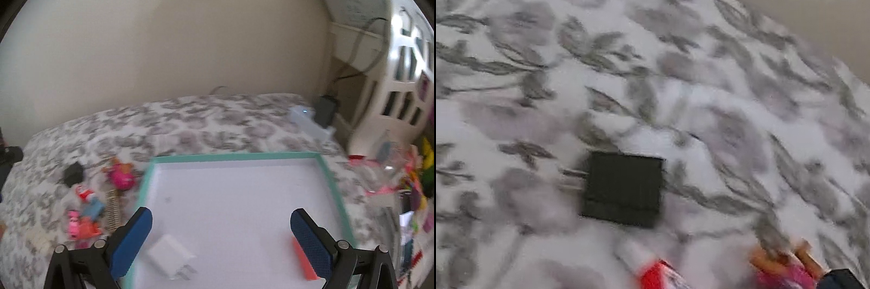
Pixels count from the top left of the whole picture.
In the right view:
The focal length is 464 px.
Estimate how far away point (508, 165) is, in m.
0.313
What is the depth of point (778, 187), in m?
0.343
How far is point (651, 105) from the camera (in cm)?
37.0
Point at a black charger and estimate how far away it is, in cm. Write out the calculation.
Pixel: (621, 189)
Endpoints: (582, 184), (663, 194)
Size in pixels = sqrt((663 - 582)**2 + (194 - 184)**2) = 82 px
Actual size ~ 5.1 cm
Distance = focal length * actual size / size in pixels = 464 * 5.1 / 82 = 28.9 cm
